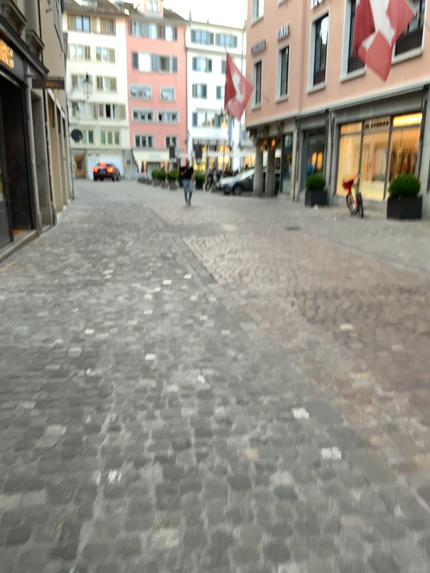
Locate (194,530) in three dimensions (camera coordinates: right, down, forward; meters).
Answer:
(-0.07, 0.91, 1.75)

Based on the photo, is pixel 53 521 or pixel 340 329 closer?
pixel 53 521

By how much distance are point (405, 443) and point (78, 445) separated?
62.3 inches

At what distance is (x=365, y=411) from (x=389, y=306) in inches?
85.2

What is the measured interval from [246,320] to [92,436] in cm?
215

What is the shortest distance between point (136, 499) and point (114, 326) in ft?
7.21

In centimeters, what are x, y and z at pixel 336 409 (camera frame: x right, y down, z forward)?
(68, 73, 269)

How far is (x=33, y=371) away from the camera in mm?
3086

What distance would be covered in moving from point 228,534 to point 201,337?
212 cm

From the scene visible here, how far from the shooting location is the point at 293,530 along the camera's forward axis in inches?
69.5

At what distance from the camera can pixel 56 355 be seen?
3.35 meters

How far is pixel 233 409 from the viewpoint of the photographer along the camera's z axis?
267 cm

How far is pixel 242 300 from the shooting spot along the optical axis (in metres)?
4.89

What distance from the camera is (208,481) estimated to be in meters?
2.03

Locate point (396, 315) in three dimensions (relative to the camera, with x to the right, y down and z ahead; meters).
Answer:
(1.64, 0.32, 4.30)

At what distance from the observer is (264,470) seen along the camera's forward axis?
2127mm

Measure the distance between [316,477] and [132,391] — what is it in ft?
3.98

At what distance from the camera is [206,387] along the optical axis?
9.63ft

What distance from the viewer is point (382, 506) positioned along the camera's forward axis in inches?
75.5
